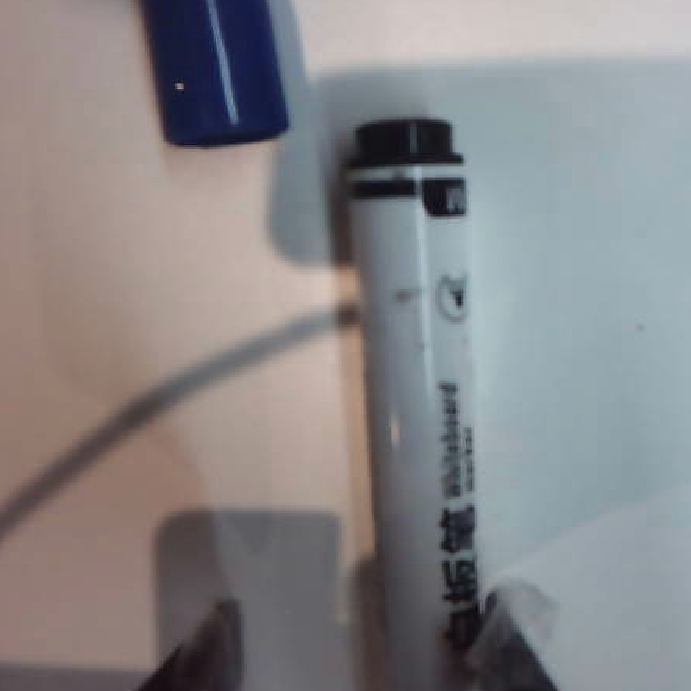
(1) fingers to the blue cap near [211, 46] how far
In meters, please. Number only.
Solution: 0.075
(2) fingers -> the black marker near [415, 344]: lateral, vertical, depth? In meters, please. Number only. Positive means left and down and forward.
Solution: (-0.006, -0.031, 0.016)
